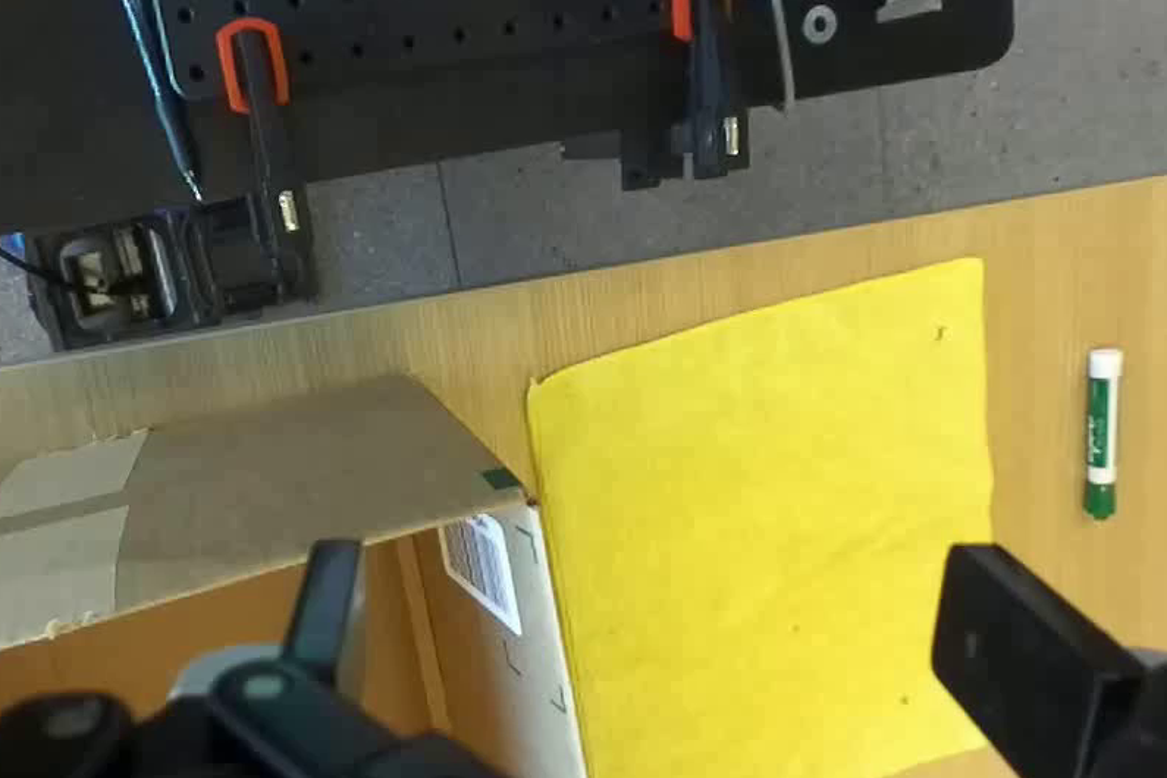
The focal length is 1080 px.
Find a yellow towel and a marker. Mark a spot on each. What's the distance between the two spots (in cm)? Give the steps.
Yellow towel: pixel (764, 446), depth ≈ 68.8 cm
Marker: pixel (1103, 361), depth ≈ 72.4 cm
Offset in the image plane ≈ 24.4 cm
Depth offset = 72.4 - 68.8 = 3.6 cm
Distance = √(offset in the image plane² + depth offset²) = √(24.4² + 3.6²) = 24.7 cm
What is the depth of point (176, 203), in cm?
54.3
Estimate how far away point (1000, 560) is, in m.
0.15
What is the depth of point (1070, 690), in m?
0.13
